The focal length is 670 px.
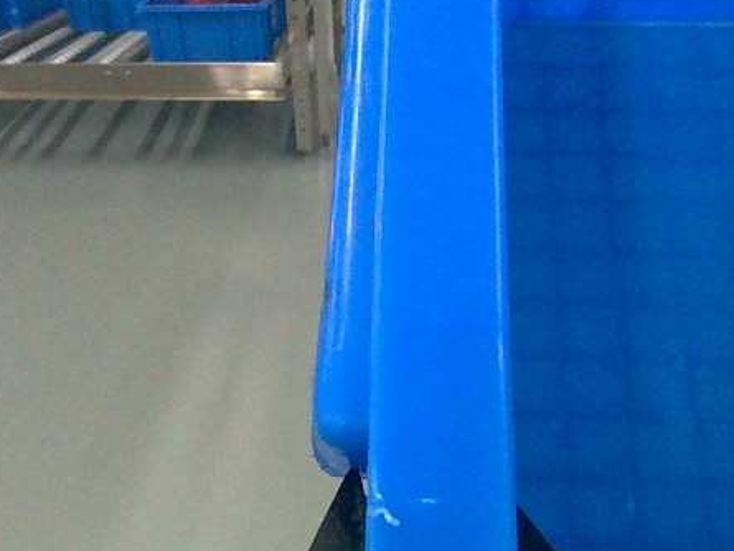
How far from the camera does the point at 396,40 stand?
0.083m

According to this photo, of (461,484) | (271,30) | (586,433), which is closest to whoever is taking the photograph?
(461,484)

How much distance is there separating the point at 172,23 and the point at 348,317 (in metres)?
1.893

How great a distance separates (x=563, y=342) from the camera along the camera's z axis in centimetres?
23.4

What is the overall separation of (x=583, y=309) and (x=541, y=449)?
2.05 inches

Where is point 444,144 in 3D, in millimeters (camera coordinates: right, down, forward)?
(9, -15, 78)

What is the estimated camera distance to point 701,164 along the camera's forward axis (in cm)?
26.2

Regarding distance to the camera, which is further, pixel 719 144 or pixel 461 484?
pixel 719 144

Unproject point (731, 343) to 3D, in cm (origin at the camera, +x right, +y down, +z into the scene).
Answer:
(12.7, 2.4, 23.4)

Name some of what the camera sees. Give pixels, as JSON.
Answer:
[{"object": "metal roller shelf", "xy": [53, 80]}]

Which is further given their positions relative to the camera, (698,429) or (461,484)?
(698,429)

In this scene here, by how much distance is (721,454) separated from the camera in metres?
0.220

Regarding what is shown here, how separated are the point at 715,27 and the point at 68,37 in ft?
7.550

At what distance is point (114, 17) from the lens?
2.225 meters

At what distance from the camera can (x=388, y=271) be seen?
72 millimetres

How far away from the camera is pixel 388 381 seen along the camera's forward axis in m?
0.068

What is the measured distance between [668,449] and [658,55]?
158 mm

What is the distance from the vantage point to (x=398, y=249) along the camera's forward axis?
2.87 inches
